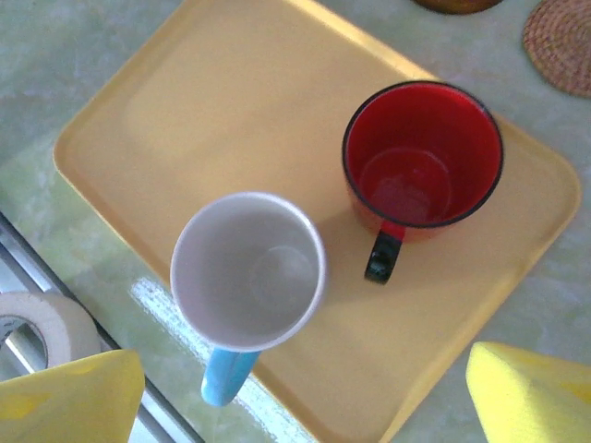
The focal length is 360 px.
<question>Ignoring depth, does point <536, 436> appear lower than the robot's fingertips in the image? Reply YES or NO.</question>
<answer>YES</answer>
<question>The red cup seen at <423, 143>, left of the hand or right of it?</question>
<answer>right</answer>
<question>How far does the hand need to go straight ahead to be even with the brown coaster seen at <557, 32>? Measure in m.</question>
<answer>0.257 meters</answer>
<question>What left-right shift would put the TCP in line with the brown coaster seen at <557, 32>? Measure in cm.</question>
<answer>right: 20.8 centimeters</answer>
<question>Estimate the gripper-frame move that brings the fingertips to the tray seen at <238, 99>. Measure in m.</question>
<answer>left: 0.056 meters, up: 0.037 meters, forward: 0.272 meters</answer>
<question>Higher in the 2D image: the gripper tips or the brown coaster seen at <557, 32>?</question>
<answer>the brown coaster seen at <557, 32></answer>
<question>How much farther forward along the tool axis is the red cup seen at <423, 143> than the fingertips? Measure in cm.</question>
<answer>20.1 centimeters</answer>
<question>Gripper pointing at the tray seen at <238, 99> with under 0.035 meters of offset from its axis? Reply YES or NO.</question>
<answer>NO</answer>
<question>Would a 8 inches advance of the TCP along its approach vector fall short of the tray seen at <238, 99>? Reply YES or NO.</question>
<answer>YES</answer>
